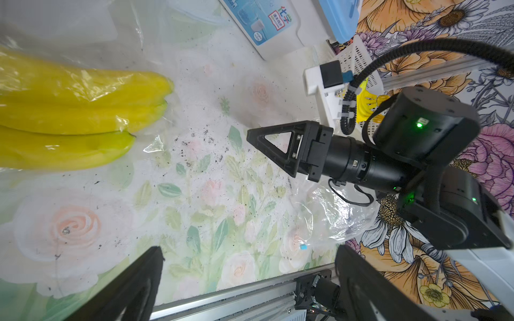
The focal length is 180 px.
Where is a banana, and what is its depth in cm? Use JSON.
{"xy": [99, 152], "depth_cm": 16.8}
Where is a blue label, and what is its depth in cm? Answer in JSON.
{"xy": [265, 17], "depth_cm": 32.0}
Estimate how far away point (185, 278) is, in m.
0.280
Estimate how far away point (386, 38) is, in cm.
63.4
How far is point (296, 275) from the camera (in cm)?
48.3
